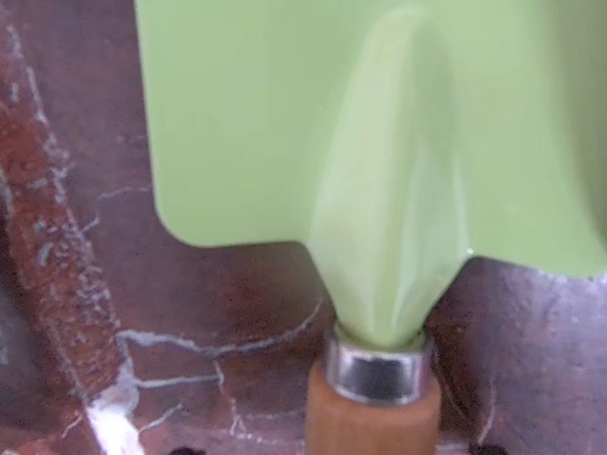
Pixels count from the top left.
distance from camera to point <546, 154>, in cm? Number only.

7.0

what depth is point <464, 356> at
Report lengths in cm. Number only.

9.3

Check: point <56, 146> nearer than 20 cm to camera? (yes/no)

Yes

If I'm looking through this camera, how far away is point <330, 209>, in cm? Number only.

7.8

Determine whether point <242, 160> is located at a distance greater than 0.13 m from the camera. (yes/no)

No

